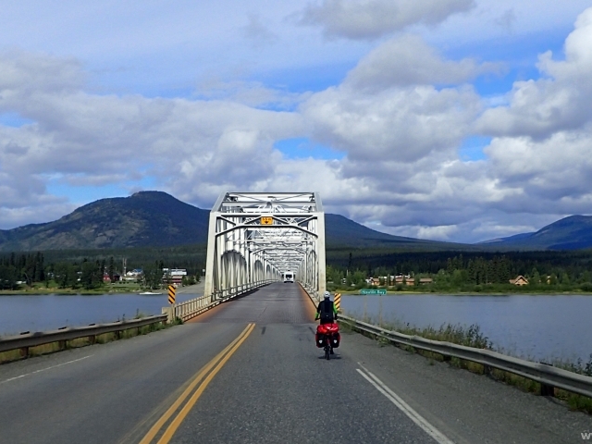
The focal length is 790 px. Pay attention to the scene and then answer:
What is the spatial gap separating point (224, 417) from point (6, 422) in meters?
2.44

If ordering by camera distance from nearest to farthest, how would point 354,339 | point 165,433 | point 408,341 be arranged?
point 165,433
point 408,341
point 354,339

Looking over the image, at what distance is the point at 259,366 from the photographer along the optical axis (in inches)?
607

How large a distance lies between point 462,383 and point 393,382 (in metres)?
1.18

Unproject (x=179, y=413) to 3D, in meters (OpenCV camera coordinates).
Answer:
(-1.39, 2.29, 9.41)

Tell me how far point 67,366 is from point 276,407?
7.00 meters

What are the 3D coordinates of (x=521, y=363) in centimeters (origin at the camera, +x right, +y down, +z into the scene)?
(343, 217, 1213)

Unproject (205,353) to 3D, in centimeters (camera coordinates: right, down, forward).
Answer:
(-214, 312, 1862)

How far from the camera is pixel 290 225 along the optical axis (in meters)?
54.1

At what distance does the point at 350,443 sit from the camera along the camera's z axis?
776 cm

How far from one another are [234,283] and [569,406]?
188ft

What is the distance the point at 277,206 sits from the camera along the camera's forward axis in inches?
2493

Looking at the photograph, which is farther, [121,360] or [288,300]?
[288,300]

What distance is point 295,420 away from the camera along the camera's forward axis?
9.07 meters

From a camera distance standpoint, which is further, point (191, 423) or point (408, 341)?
point (408, 341)

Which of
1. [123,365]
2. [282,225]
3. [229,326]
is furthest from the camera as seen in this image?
[282,225]

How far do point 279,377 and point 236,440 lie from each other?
226 inches

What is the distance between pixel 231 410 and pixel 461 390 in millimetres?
4161

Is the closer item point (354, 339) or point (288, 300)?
point (354, 339)

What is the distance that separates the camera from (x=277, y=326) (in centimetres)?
3240

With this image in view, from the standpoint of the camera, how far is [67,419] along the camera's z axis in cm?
894

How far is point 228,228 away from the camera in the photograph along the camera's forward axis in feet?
187

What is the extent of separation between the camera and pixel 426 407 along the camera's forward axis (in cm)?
1026
